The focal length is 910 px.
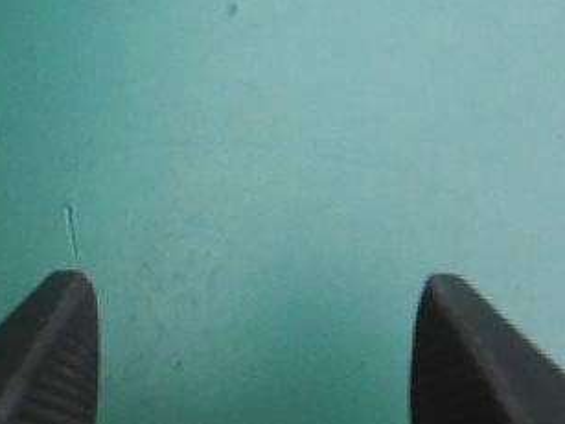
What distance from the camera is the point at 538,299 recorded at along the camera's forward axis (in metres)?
0.292

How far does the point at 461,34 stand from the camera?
11.83 inches

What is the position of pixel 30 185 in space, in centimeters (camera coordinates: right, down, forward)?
(-8.4, -0.9, 30.2)

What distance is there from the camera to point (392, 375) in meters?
0.291

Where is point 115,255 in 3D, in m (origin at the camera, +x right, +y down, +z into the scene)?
(-0.055, 0.014, 0.298)

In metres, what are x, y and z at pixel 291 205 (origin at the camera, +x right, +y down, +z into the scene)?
(0.003, -0.002, 0.297)

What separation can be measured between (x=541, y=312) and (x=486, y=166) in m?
0.047

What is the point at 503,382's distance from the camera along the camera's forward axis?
0.310 feet

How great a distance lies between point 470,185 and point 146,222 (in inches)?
4.15

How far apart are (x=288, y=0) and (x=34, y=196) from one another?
0.354 feet

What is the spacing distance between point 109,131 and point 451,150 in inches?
4.45

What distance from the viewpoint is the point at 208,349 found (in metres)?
0.294

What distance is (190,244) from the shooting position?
0.298 metres

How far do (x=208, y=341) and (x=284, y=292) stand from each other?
1.12 inches

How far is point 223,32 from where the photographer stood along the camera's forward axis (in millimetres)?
304

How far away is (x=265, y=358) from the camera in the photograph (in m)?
0.293

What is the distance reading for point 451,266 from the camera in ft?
0.963

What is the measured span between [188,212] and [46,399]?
201mm
